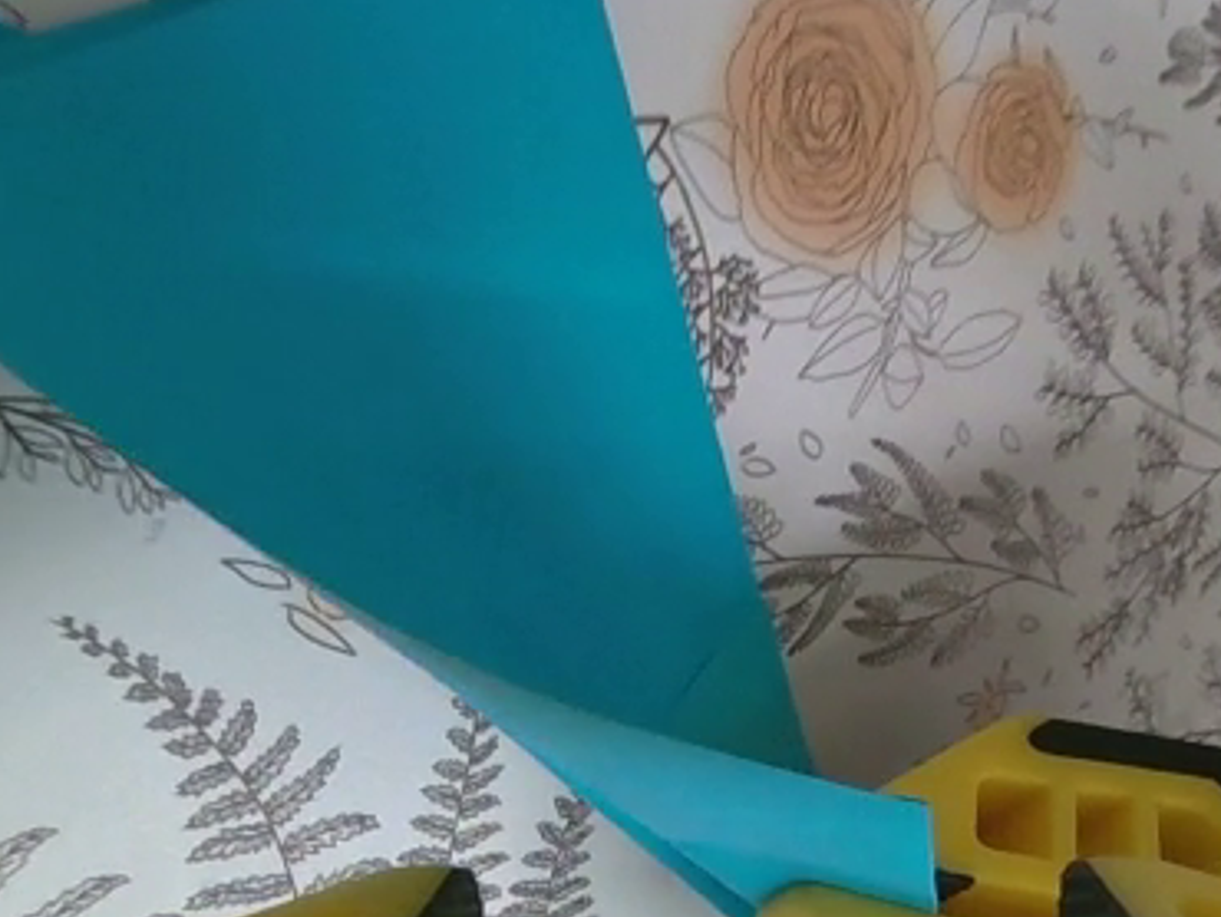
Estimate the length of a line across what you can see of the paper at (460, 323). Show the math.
Physical size ≈ 6.4 cm
Endpoints: (281, 559), (625, 108)
Size in the image = √((625 - 281)² + (559 - 108)²) = 567 px
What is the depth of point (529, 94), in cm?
14.2
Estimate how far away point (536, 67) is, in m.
0.142
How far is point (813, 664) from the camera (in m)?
0.197
